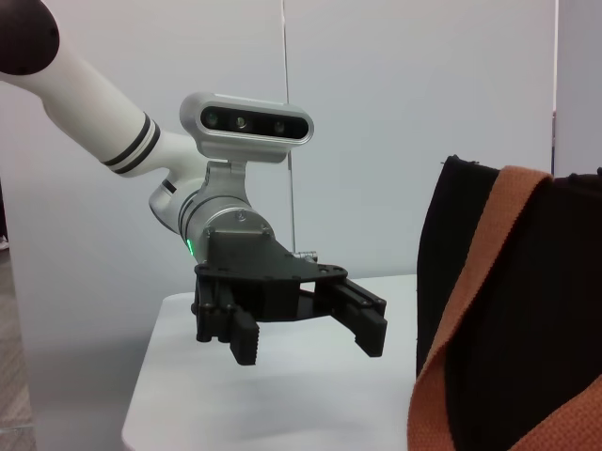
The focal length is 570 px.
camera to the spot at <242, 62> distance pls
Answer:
Depth: 80.5 cm.
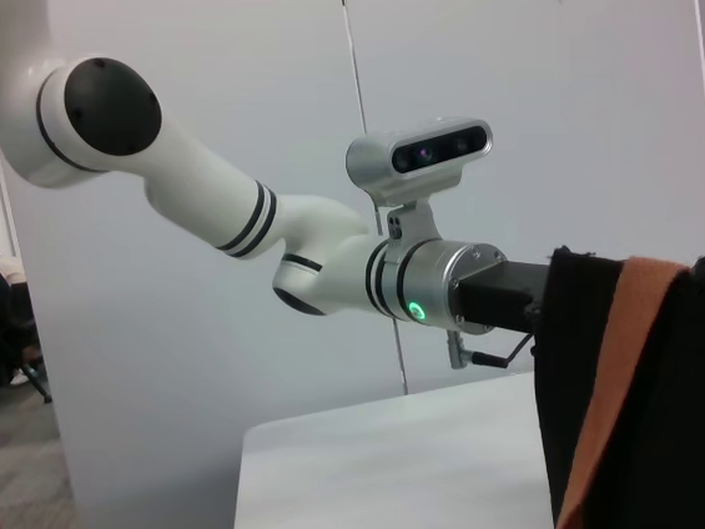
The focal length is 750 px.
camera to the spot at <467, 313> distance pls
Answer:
Depth: 47.6 cm.
